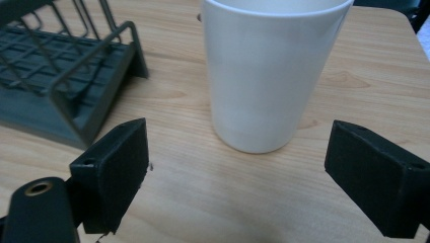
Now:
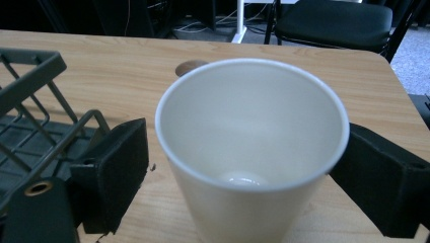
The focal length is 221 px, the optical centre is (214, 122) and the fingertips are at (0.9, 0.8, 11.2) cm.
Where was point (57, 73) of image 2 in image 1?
out of view
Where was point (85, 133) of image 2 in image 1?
[121, 43]
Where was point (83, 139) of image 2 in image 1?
[118, 50]
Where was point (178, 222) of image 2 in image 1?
[198, 126]
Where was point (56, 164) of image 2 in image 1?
[94, 69]
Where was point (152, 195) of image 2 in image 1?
[175, 107]
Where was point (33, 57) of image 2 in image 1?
out of view
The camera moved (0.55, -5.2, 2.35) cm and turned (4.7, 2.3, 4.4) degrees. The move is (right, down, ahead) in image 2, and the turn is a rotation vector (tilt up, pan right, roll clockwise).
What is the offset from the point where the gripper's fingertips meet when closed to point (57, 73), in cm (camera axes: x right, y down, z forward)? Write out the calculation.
In image 1: out of view, so can't triangulate
Estimated depth ≈ 12.6 cm
Right of the camera = (x - centre x) · depth / focal length = (57 - 214) · 12.6 / 221 = -9.0 cm
Down from the camera = (y - centre y) · depth / focal length = (73 - 122) · 12.6 / 221 = -2.8 cm
From the fingertips = (right, down, depth) - fingertips = (-9.0, -2.8, 12.6) - (0.9, 0.8, 11.2) = (-9.9, -3.6, 1.4) cm
If I closed now, would that point be between the fingertips? no
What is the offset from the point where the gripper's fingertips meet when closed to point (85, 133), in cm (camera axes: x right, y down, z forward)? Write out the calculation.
In image 1: (121, 43)
Lens distortion: small
Corrected for the turn = (121, 43) rotated by (-4.7, -2.3, -4.4) degrees = (108, 69)
Parallax in y = 69 - 133 = -64 px
Pixels from centre = 69 - 122 = -53 px
Depth = (focal length · move down - pixels from centre · move ahead) / parallax = (221 · (-5.2) - (-53) · 2.35) / (-64) = (-1149.2 - (-124.55)) / (-64) = -1024.65 / (-64) = 16.0 cm
Right of the camera = (x - centre x) · depth / focal length = (85 - 214) · 16.0 / 221 = -9.3 cm
Down from the camera = (y - centre y) · depth / focal length = (133 - 122) · 16.0 / 221 = 0.8 cm
From the fingertips = (right, down, depth) - fingertips = (-9.3, 0.8, 16.0) - (0.9, 0.8, 11.2) = (-10.2, 0.0, 4.8) cm
If I closed now, would that point be between the fingertips? no
